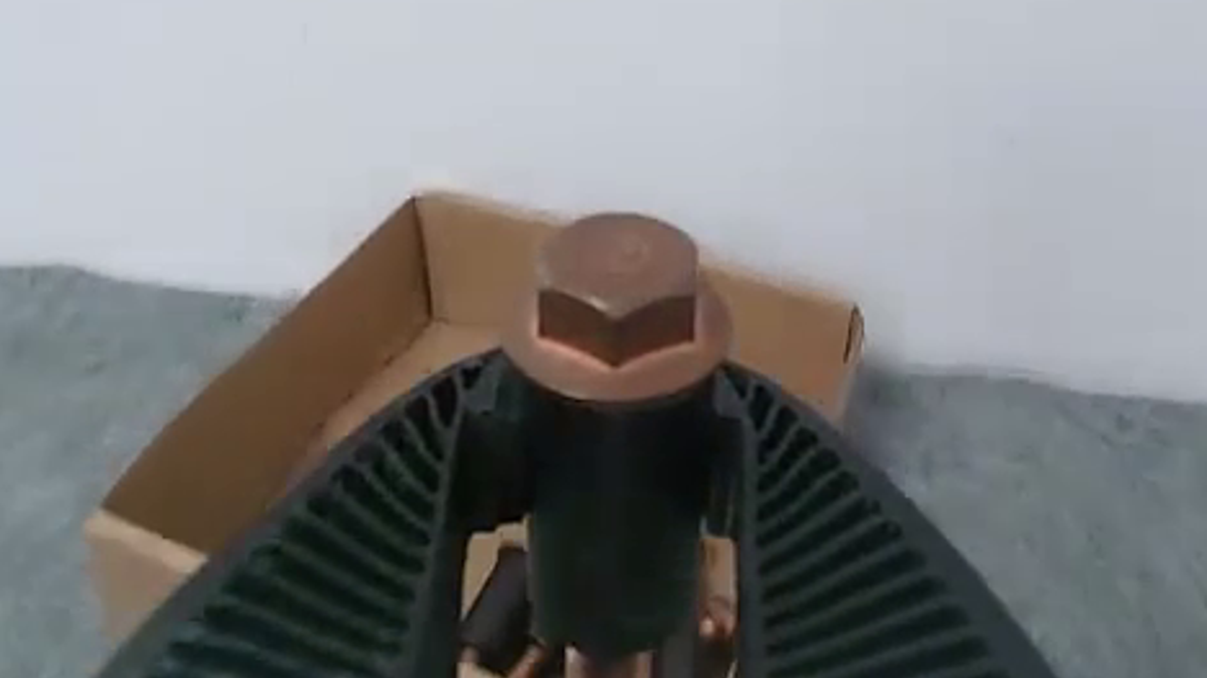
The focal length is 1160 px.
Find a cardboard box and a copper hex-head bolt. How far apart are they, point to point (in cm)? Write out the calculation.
Cardboard box: at (419, 297), depth ≈ 49.1 cm
Copper hex-head bolt: at (625, 323), depth ≈ 10.8 cm
Gap across the image ≈ 11.3 cm
Depth gap = 49.1 - 10.8 = 38.3 cm
Distance = sqrt(gap across the image^2 + depth gap^2) = sqrt(11.3^2 + 38.3^2) = 39.9 cm
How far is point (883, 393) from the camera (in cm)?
48.3
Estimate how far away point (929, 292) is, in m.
0.478
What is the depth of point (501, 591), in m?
0.368
